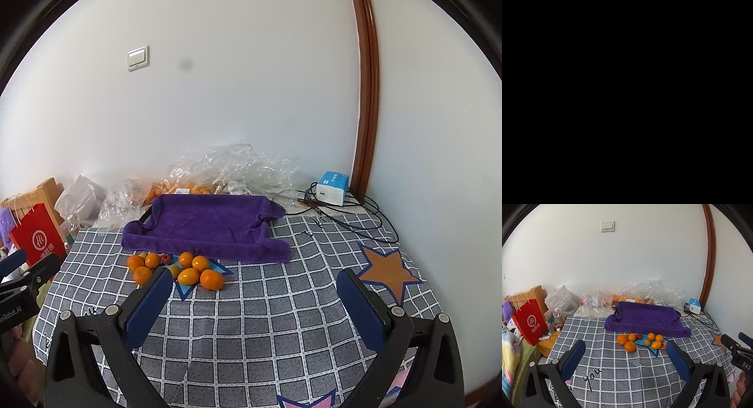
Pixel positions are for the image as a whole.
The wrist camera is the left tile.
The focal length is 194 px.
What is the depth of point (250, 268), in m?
0.367
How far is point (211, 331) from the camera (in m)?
0.250
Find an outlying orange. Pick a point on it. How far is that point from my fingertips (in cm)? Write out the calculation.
Where the fingertips would meet: at (256, 267), depth ~ 12.9 cm
Outlying orange: at (212, 279), depth ~ 31.2 cm
Ahead = object depth - fingertip depth = 31.2 - 12.9 = 18.3 cm
Right of the fingertips ~ -7.3 cm
Down from the fingertips ~ 7.6 cm
Total distance = sqrt(ahead**2 + right**2 + down**2) = sqrt(18.3**2 + (-7.3)**2 + 7.6**2) = 21.1 cm
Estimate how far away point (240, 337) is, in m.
0.245
